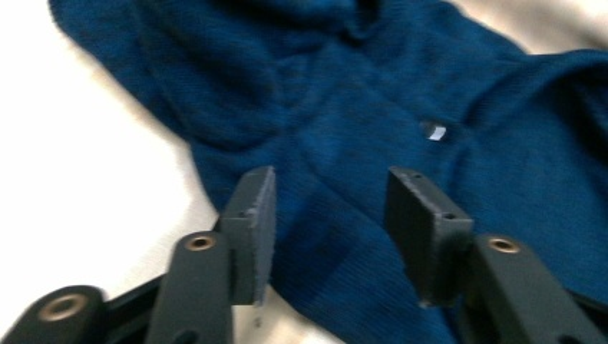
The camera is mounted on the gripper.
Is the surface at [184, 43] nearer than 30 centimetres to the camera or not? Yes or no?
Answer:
Yes
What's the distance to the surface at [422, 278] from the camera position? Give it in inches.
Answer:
Close to 3.0 inches.
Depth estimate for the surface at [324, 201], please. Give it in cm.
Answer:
12.7 centimetres.
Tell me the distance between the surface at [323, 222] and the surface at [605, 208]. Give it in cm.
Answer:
It comes to 16.8 centimetres.
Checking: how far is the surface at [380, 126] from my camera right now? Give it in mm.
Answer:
About 144 millimetres from the camera.
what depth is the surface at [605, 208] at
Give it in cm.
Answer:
That's 17.3 centimetres.
